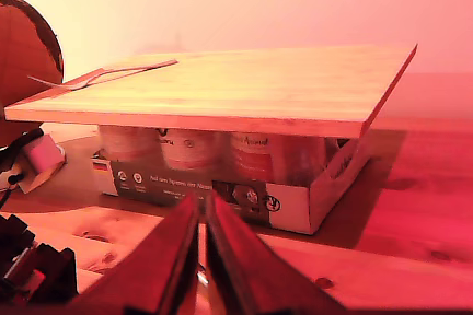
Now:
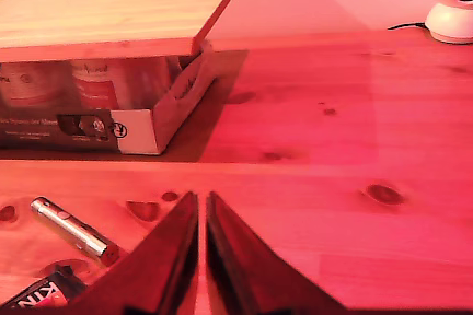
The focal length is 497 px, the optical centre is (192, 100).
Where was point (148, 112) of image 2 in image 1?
[304, 189]
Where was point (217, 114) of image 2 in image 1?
[373, 198]
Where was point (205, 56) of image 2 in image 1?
[362, 135]
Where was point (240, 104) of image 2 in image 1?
[399, 190]
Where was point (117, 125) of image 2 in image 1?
[271, 198]
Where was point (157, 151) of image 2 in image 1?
[309, 231]
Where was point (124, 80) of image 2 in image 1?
[282, 155]
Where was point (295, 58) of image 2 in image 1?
[462, 146]
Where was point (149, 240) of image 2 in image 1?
on the gripper
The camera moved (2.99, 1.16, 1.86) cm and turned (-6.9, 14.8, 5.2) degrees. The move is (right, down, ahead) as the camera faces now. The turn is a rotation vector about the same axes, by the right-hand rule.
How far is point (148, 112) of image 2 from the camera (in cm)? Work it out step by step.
Same point in image 1: (304, 189)
Lens distortion: small
Without the rotation = (304, 189) rotated by (6.9, -14.8, -5.2) degrees = (178, 122)
Parallax in x = 178 - 148 = 30 px
Pixels from centre = 178 - 192 = -14 px
Depth = (focal length * move right - pixels from centre * move ahead) / parallax = (497 * 2.99 - (-14) * 1.86) / 30 = (1486.03 - (-26.04)) / 30 = 1512.07 / 30 = 50.4 cm
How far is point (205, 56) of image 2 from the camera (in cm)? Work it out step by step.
Same point in image 1: (362, 135)
Lens distortion: small
Without the rotation = (362, 135) rotated by (6.9, -14.8, -5.2) degrees = (227, 65)
Parallax in x = 227 - 205 = 22 px
Pixels from centre = 227 - 192 = 35 px
Depth = (focal length * move right - pixels from centre * move ahead) / parallax = (497 * 2.99 - 35 * 1.86) / 22 = (1486.03 - 65.1) / 22 = 1420.93 / 22 = 64.6 cm
